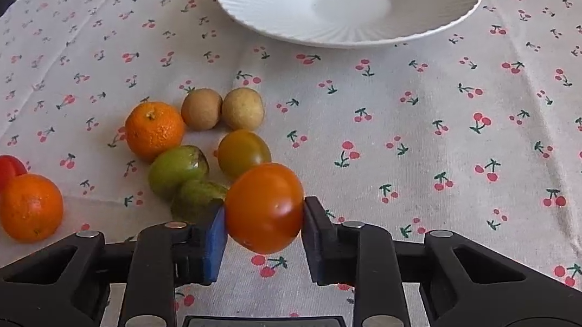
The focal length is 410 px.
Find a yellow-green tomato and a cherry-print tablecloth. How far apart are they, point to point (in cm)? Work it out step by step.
Yellow-green tomato: pixel (244, 152), depth: about 21.9 cm
Cherry-print tablecloth: pixel (508, 142), depth: about 21.6 cm
Offset across the image: about 16.0 cm
Depth offset = 21.9 - 21.6 = 0.3 cm
Total distance = sqrt(offset across the image^2 + depth offset^2) = sqrt(16.0^2 + 0.3^2) = 16.0 cm
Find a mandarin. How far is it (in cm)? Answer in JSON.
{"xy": [154, 129], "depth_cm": 23.4}
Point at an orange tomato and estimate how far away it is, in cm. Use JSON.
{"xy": [264, 207], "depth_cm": 12.8}
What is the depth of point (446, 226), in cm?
18.6
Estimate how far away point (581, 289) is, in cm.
14.2
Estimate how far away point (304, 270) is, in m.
0.184
